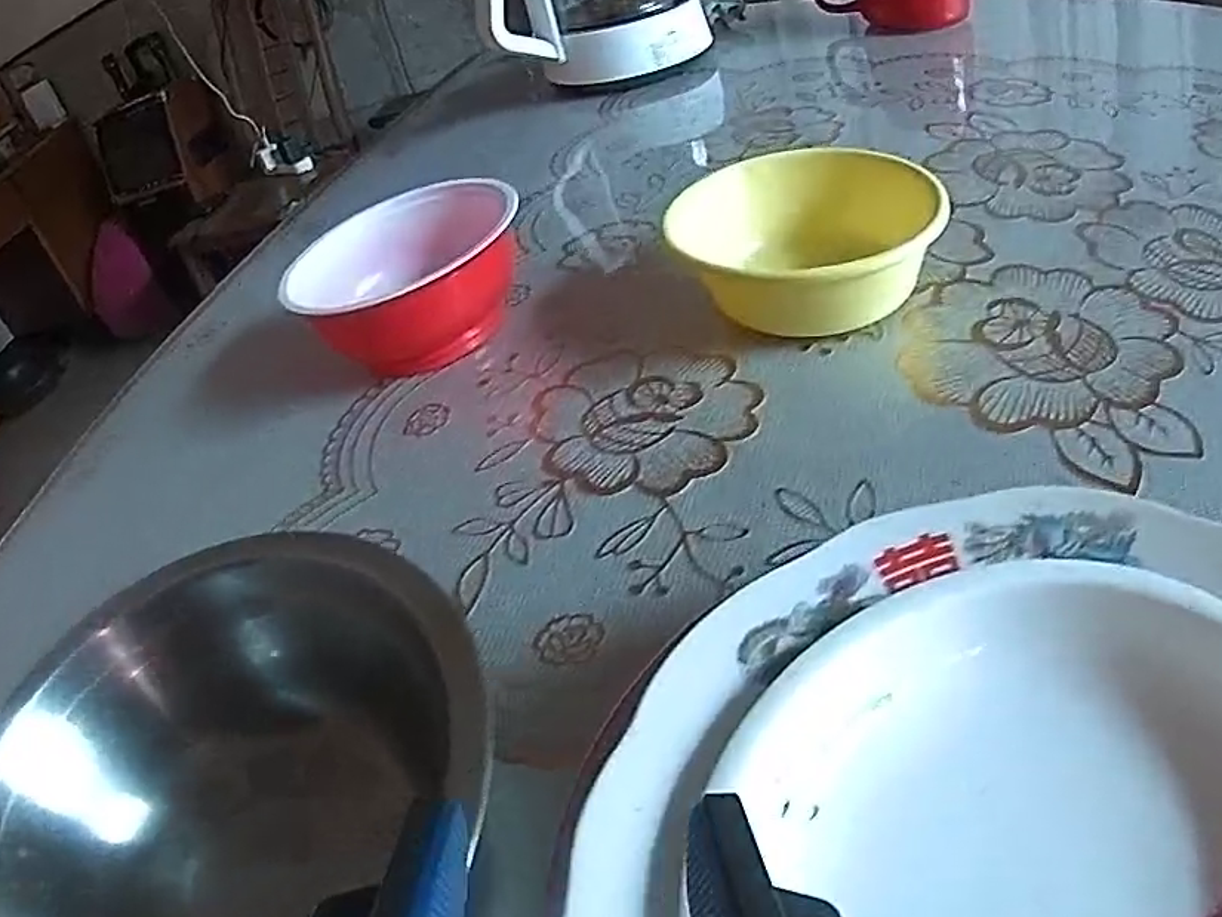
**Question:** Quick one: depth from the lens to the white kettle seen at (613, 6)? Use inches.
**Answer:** 23 inches

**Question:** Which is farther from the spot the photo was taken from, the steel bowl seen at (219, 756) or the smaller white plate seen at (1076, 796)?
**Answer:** the steel bowl

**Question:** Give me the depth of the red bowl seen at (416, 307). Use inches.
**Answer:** 14 inches

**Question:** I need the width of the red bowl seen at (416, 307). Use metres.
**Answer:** 0.09 metres

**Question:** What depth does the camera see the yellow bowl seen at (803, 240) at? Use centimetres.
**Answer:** 38 centimetres

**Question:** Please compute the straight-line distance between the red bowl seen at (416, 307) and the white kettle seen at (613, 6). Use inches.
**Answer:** 15 inches

